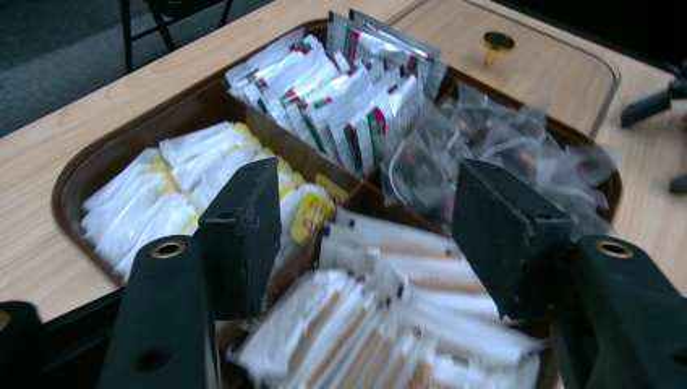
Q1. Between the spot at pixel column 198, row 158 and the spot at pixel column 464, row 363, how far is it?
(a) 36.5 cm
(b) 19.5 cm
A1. b

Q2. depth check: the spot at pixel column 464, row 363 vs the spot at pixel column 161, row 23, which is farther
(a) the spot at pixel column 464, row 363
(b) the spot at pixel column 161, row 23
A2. b

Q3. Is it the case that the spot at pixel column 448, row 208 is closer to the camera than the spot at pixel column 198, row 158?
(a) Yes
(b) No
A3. a

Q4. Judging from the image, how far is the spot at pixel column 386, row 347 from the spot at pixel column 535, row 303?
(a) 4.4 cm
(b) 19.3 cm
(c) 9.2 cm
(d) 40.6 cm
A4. c

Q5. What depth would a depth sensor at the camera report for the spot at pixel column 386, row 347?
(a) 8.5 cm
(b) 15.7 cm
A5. b

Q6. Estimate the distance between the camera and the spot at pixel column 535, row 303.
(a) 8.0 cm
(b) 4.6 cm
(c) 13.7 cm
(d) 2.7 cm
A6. a

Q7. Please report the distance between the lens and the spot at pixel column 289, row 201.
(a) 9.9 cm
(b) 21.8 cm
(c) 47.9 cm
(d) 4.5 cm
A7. b

